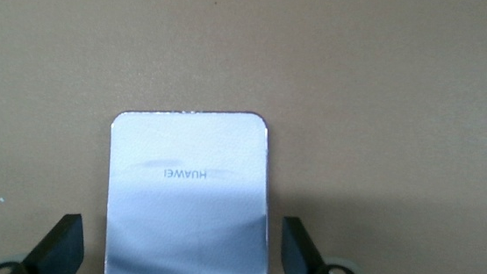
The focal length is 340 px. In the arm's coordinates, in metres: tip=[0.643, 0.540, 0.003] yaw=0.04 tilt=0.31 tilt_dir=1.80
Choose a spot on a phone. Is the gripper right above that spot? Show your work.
Phone: at (186, 206)
Where the gripper would land: (186, 225)
Offset right in the image ≈ 0.000 m
Offset up in the image ≈ 0.010 m
Image right, in the arm's axes = (cos(yaw), sin(yaw)) = (cos(0.04), sin(0.04)) = (0.999, 0.040)
Image up, in the arm's axes = (-sin(yaw), cos(yaw)) = (-0.040, 0.999)
Move = offset right * image right + offset up * image up = 0.000 * (0.999, 0.040) + 0.010 * (-0.040, 0.999) = (0.000, 0.010) m
Target = tip + move = (0.643, 0.540) + (0.000, 0.010) = (0.643, 0.550) m
Length of the move = sqrt(0.000^2 + 0.010^2) = 0.010 m
Lined up (within 0.02 m)? 0.010 < 0.02, so yes
